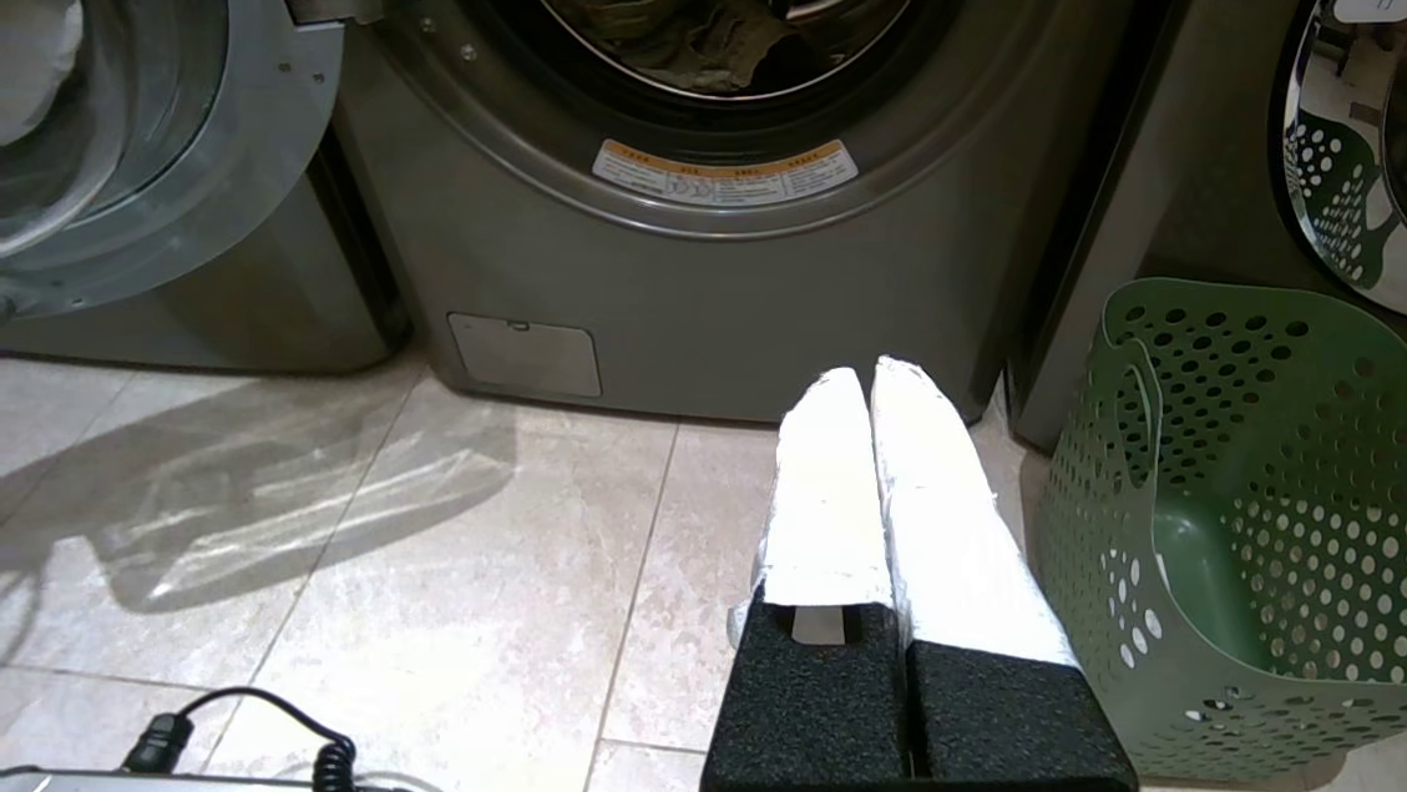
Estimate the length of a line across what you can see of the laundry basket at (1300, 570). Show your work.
True size ≈ 41.8 cm
Endpoints: (1299, 764), (1302, 291)
Apparent size = √((1302 - 1299)² + (764 - 291)²) = 473 px
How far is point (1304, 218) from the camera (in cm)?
69.1
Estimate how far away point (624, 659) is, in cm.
81.4
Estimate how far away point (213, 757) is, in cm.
72.5
